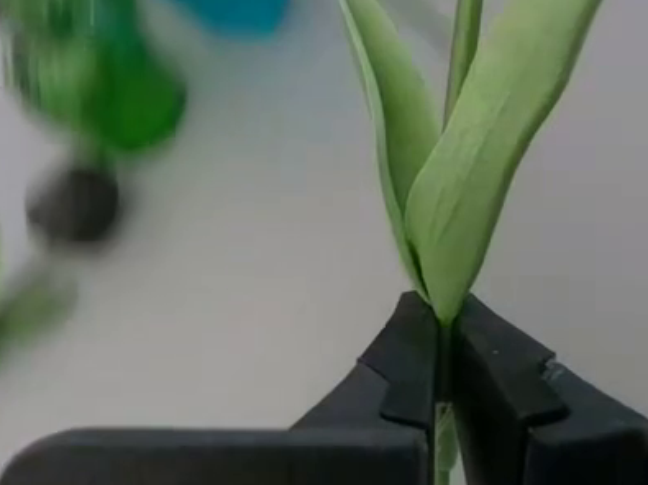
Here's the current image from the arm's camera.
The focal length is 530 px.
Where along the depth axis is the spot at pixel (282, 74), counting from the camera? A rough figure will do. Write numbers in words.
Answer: Two hundred ninety-seven millimetres
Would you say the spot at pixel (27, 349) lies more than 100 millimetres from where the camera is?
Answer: Yes
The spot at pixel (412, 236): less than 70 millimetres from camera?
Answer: No
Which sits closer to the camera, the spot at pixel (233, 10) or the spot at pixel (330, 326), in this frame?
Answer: The spot at pixel (330, 326)
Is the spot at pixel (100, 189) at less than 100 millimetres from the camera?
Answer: No
